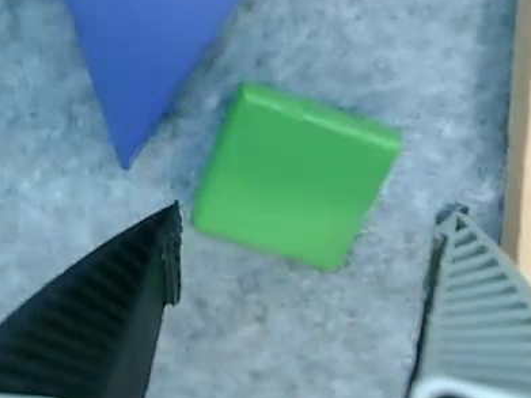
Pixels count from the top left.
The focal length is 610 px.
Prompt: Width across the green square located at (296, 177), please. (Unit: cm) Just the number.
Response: 4

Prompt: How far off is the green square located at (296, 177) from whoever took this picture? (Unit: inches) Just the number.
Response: 5

